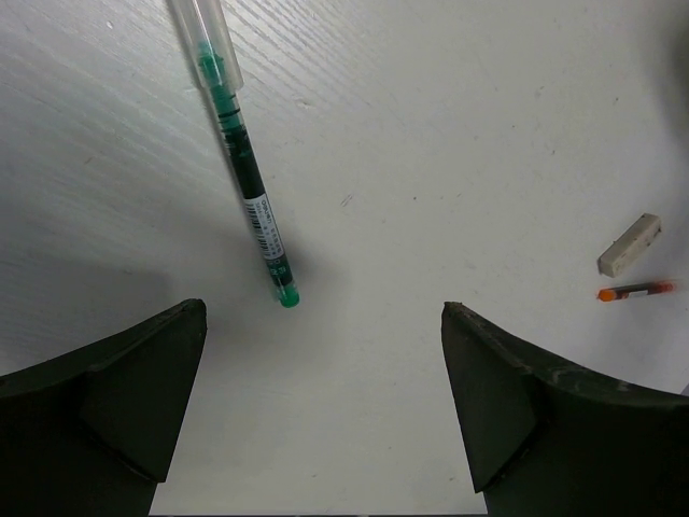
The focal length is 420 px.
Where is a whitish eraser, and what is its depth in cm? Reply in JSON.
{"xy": [626, 250], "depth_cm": 31.9}
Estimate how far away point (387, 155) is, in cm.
19.8
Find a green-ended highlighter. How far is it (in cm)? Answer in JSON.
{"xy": [201, 26], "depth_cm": 14.1}
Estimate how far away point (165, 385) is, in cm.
11.5
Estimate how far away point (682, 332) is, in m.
0.48
